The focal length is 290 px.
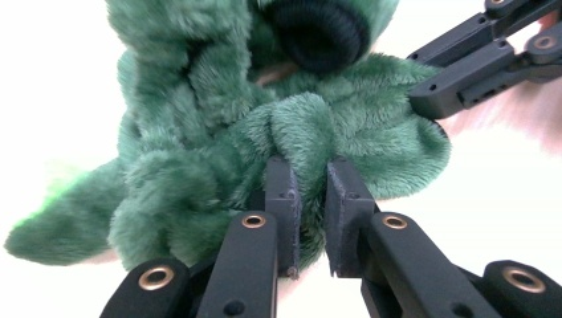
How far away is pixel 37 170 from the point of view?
0.476 feet

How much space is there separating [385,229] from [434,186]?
98 mm

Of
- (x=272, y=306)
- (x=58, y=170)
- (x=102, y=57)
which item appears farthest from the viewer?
(x=102, y=57)

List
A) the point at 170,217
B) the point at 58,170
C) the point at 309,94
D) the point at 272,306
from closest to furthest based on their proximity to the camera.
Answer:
1. the point at 272,306
2. the point at 170,217
3. the point at 309,94
4. the point at 58,170

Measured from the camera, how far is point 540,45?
10.2 cm

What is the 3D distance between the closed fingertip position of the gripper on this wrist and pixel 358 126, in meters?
0.03

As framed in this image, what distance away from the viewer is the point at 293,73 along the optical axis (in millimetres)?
116

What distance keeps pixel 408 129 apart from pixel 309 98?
0.153 feet

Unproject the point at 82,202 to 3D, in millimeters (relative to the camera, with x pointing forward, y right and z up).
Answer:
(102, -71, -15)

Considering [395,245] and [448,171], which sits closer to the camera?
[395,245]

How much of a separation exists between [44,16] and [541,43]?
0.27 m

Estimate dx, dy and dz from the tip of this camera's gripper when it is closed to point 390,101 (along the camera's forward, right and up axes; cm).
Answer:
(0.3, 3.5, 3.1)

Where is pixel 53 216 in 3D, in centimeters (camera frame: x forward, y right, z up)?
(10.0, -8.0, -2.0)

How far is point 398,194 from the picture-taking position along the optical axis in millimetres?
115

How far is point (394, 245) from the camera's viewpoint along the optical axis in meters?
0.06

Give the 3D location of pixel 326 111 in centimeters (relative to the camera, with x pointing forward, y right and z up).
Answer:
(10.1, 1.6, 1.7)

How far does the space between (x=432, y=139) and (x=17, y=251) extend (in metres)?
0.16

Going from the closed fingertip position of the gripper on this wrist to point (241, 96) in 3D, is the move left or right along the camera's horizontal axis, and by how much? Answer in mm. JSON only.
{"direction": "left", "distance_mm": 22}

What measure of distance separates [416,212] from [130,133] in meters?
0.13

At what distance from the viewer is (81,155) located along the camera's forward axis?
0.15 metres

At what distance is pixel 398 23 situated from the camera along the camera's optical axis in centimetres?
19.3

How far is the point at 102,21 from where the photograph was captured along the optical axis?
7.38 inches

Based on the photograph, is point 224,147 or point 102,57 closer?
point 224,147

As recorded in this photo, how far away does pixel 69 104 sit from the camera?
162mm

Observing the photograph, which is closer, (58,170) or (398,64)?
(398,64)

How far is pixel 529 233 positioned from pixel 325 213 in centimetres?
11.7

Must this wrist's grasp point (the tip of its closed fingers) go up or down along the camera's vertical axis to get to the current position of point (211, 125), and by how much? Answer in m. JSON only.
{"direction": "up", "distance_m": 0.019}
